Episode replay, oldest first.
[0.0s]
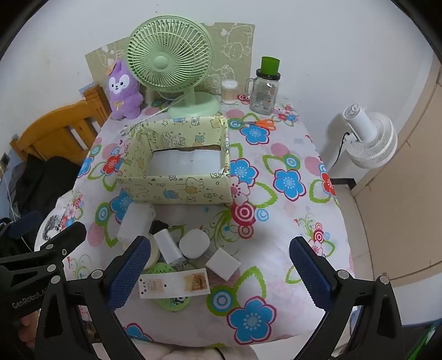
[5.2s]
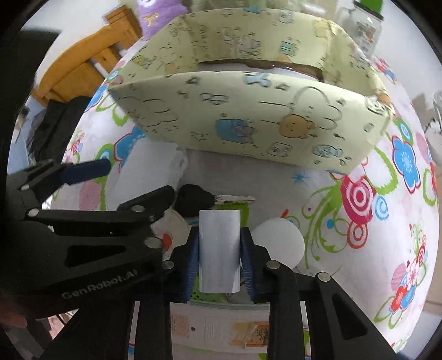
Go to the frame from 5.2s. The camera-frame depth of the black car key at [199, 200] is 6.2 in.
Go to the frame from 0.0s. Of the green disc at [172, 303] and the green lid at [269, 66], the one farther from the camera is the green lid.
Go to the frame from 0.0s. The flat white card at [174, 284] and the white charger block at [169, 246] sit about 2.5 in from each other.
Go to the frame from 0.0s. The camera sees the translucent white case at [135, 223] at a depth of 11.1 in.
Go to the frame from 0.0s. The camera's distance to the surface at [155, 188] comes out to 10.9 in.
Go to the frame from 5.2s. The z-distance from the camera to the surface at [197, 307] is 4.3 in.
